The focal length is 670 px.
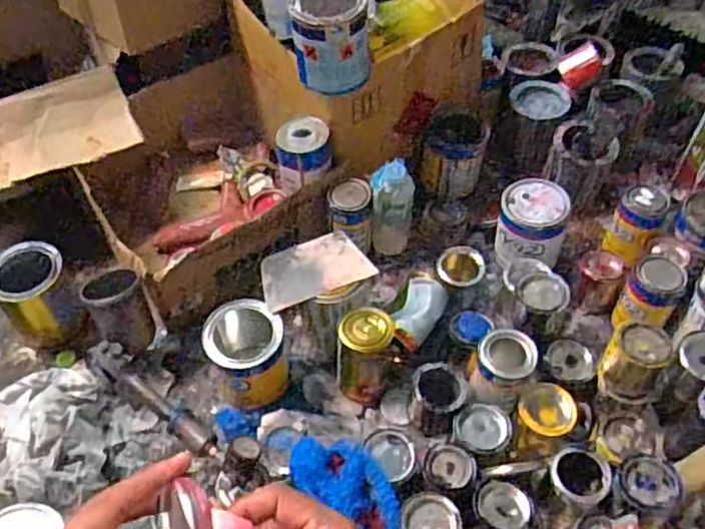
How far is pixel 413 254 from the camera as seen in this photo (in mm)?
1113

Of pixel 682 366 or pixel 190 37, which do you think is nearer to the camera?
pixel 682 366

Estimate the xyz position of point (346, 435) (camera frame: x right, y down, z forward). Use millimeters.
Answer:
(-7, 227, 892)

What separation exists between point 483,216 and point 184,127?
55.9 cm

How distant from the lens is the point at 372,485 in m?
0.812

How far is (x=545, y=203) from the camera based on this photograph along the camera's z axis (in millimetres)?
1015

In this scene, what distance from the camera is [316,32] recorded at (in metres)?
0.876

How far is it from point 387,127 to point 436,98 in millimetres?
99

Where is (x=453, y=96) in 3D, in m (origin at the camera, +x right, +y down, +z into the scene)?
(0.168, -0.279, 1.118)

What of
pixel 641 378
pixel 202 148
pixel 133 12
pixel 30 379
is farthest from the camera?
pixel 202 148

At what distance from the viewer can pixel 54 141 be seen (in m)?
1.059

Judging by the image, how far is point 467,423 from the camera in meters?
0.883

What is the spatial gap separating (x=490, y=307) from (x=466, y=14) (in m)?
0.467

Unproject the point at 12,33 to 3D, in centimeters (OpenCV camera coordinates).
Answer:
(-66.9, -45.4, 132.1)

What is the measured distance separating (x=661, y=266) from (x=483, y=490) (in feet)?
1.323

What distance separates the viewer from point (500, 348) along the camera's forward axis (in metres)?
0.870

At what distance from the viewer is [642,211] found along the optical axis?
3.335 ft

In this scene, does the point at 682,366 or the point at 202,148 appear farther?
the point at 202,148

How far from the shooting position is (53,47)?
4.472ft

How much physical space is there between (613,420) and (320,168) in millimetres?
547

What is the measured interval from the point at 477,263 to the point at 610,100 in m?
0.409

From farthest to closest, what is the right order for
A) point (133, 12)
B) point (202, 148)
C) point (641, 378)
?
point (202, 148)
point (133, 12)
point (641, 378)

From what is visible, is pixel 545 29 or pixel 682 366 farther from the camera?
pixel 545 29
